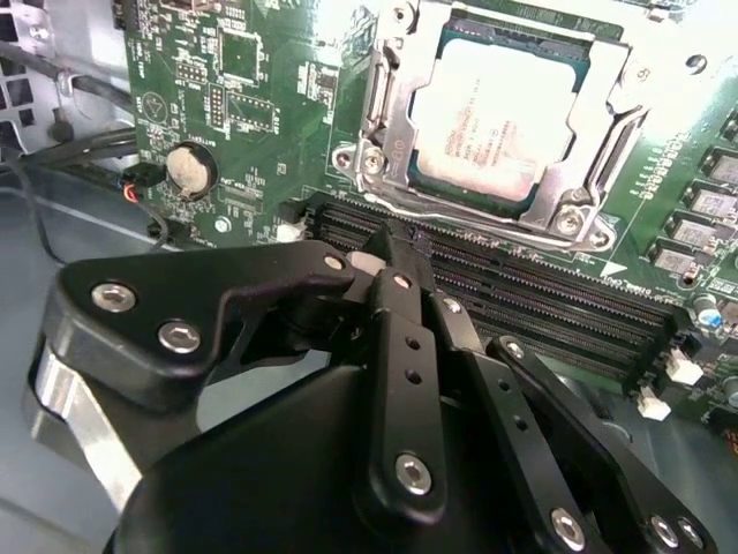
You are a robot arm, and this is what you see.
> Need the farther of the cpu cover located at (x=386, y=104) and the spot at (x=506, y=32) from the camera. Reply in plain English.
Checking the cpu cover located at (x=386, y=104) against the spot at (x=506, y=32), the farther from the camera turns out to be the cpu cover located at (x=386, y=104).
